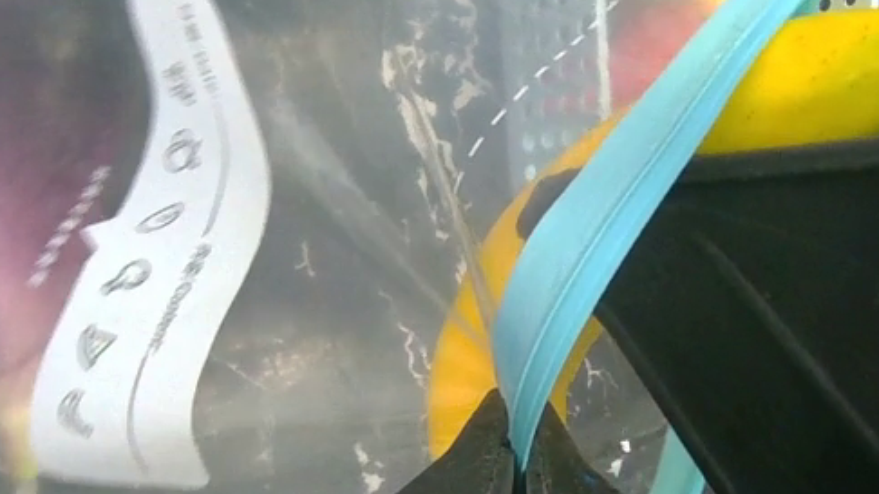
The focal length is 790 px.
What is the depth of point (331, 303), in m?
0.348
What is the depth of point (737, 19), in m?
0.122
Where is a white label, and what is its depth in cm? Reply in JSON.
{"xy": [174, 250], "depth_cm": 30.5}
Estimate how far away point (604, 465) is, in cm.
45.1
